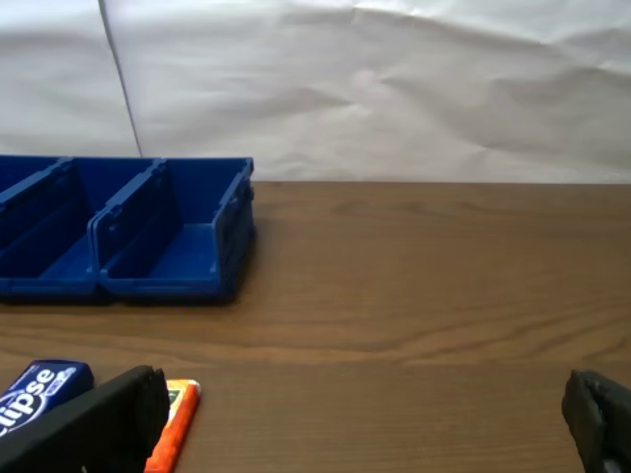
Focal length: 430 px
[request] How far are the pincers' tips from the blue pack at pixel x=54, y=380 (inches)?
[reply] 10.4 in
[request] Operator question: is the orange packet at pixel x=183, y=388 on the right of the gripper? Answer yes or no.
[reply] No
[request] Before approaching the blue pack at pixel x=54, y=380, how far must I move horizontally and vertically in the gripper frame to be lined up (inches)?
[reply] Left: 7.9 in, down: 5.1 in
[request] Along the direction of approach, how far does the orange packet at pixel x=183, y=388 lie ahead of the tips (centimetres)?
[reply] 12.3 cm
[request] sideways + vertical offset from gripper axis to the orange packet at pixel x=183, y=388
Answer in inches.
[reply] Left: 4.8 in, down: 5.6 in
